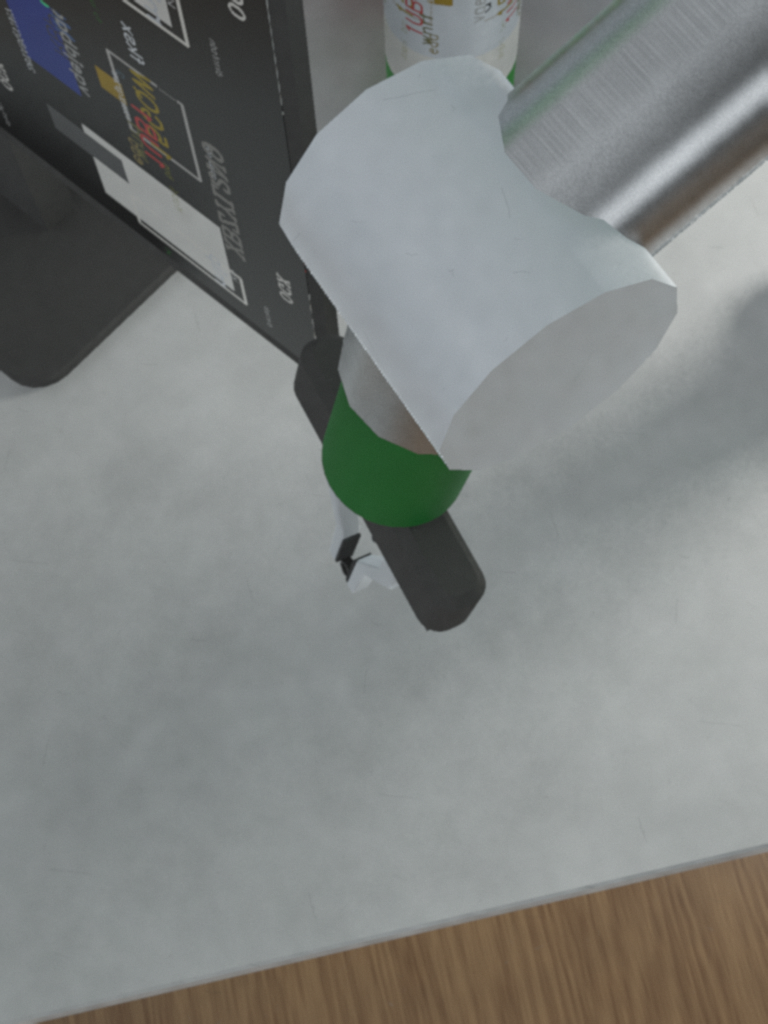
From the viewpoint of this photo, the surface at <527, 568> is 84.6 cm away.
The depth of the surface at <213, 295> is 75.9 cm.
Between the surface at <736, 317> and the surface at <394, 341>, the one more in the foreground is the surface at <394, 341>.
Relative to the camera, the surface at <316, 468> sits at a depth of 87.4 cm.
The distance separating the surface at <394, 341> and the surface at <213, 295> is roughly 33.9 cm.
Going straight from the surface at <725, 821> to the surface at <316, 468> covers 31.9 cm.
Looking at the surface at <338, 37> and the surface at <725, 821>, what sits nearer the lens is the surface at <725, 821>.
